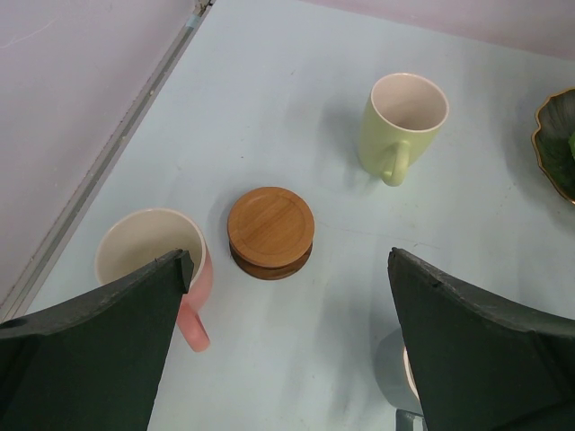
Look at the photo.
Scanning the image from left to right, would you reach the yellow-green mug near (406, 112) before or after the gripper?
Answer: after
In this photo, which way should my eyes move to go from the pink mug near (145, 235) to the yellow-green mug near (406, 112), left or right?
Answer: right
